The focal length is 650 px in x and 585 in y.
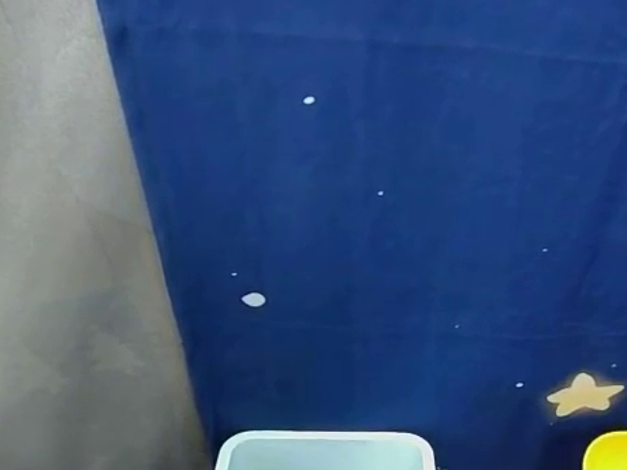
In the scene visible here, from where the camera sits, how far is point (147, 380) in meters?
0.617

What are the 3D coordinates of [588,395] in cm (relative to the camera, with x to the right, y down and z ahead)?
(27.9, 17.9, 60.8)

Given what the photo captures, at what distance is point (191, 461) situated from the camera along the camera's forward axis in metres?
0.686

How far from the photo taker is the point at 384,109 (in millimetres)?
458

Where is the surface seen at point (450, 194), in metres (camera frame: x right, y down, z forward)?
(0.104, -0.035, 0.491)

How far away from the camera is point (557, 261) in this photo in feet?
1.675

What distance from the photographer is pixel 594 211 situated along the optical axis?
487 millimetres

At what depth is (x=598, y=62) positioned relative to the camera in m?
0.427

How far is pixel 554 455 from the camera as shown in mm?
664

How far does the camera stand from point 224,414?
63.7cm

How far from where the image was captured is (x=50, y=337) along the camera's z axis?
1.939ft
